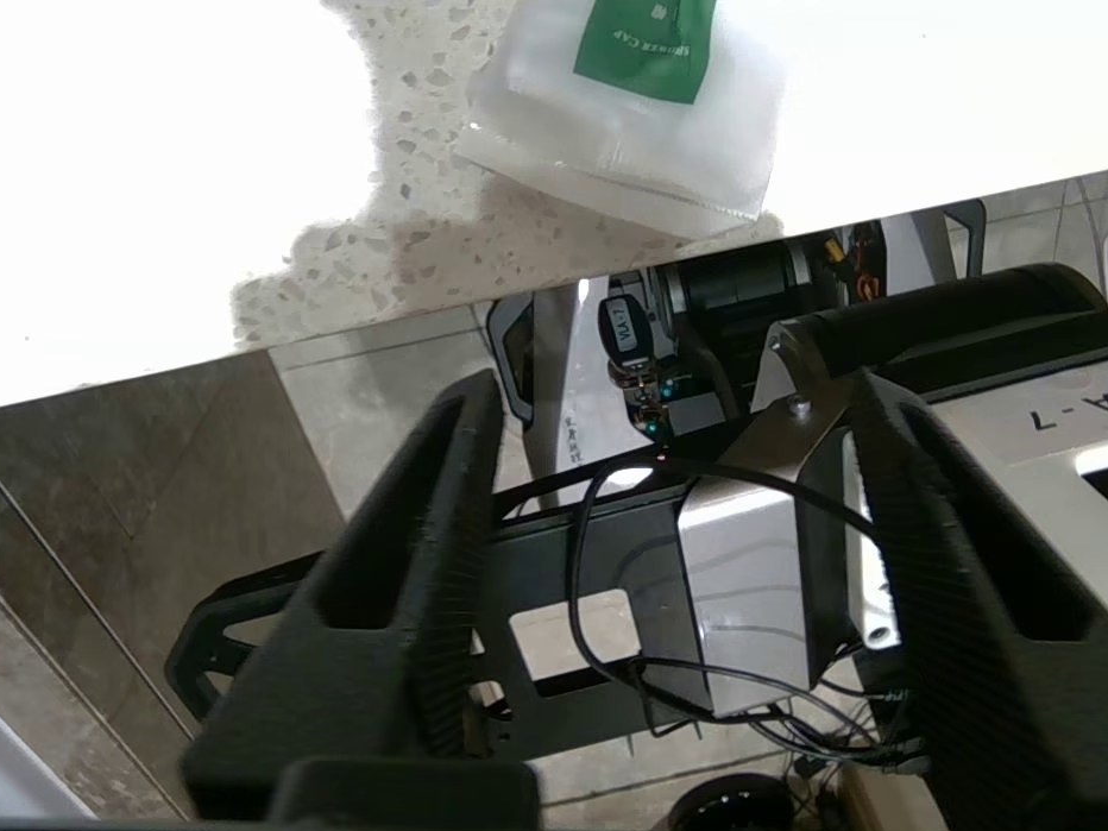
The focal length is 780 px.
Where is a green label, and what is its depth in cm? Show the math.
Position in the image: (646, 42)
Edges: (580, 39), (710, 53)
Size in the image = √((710 − 580)² + (53 − 39)²) = 131 px
Physical size ≈ 2.6 cm
Distance = focal length × physical size / size in the image = 780 × 2.6 / 131 = 15.5 cm
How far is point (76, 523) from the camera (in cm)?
63.3
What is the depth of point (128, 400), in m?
0.74
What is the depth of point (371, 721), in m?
0.07
